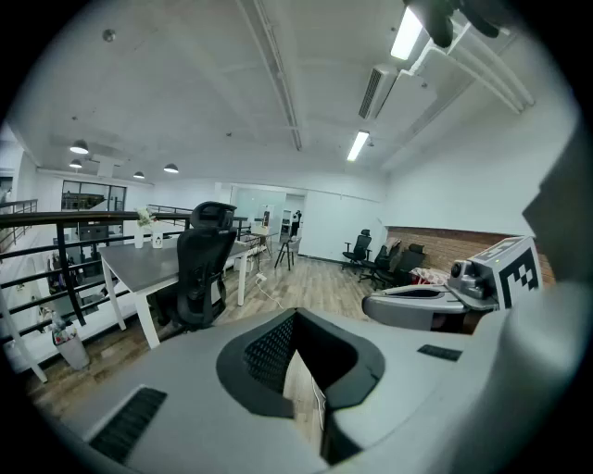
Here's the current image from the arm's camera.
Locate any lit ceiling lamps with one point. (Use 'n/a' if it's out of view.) (360, 145)
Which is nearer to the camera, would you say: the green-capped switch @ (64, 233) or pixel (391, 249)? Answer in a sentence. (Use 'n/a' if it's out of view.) n/a
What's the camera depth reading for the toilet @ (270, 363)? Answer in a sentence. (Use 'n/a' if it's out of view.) n/a
